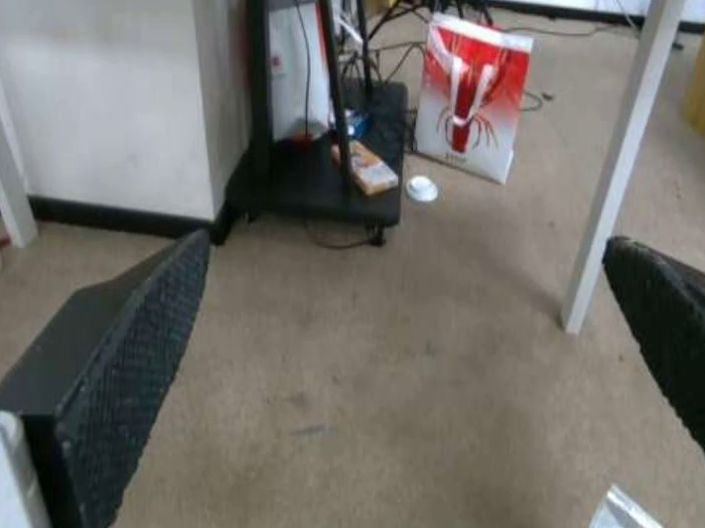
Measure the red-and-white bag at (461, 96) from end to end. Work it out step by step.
Physical span ≈ 27.8 cm
Edge pixels: (422, 90), (519, 107)
Apparent span = √((519 − 422)² + (107 − 90)²) = 98 px
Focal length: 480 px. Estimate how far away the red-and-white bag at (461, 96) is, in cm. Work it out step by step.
Depth = focal length × physical span ÷ apparent span = 480 × 27.8 ÷ 98 = 136.2 cm
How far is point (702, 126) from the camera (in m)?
1.785
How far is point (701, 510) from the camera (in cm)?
74.0
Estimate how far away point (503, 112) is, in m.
1.341
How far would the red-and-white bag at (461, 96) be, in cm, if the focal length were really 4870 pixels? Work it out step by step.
Depth = focal length × physical span ÷ apparent span = 4870 × 27.8 ÷ 98 = 1381.5 cm
